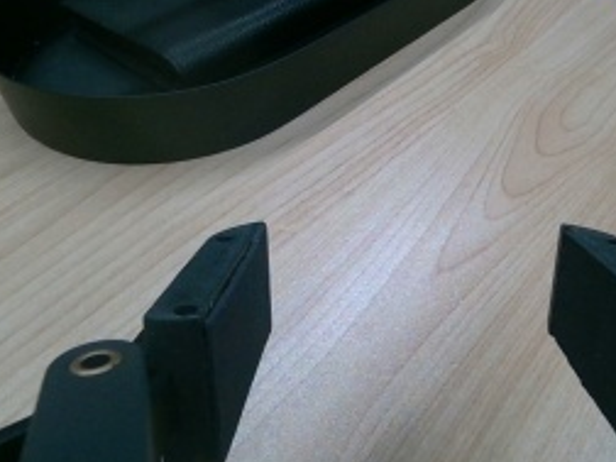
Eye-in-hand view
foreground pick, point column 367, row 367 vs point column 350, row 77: Point column 367, row 367.
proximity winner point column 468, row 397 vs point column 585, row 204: Point column 468, row 397.
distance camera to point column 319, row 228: 7.4 in.
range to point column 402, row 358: 6.0 in.
